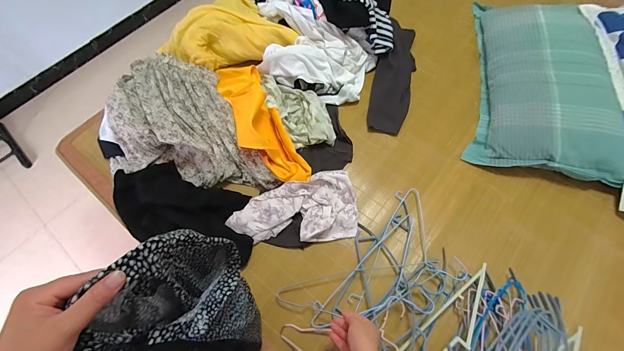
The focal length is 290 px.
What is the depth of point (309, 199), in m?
0.774
